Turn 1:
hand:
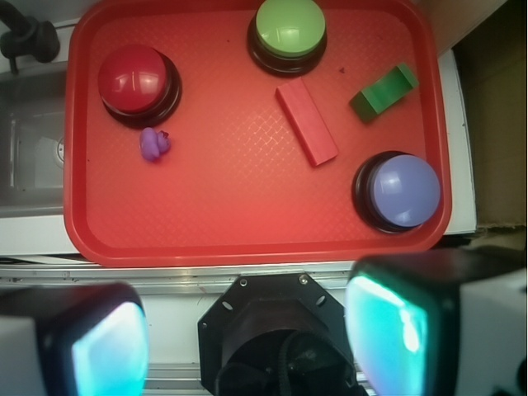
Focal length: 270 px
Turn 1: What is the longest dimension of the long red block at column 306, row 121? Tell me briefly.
close to 9.3 cm
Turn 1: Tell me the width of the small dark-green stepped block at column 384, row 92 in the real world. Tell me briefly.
Somewhere near 3.1 cm.
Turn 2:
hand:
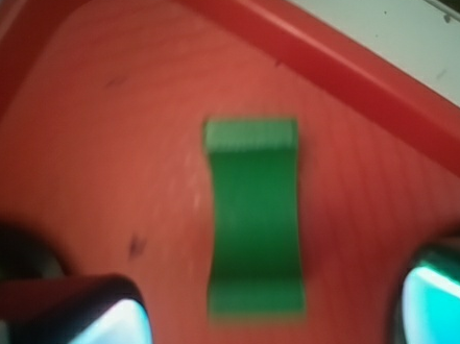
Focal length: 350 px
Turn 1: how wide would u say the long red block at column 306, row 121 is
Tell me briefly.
I'd put it at 3.3 cm.
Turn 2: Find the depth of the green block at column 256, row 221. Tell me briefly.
That's 12.7 cm.
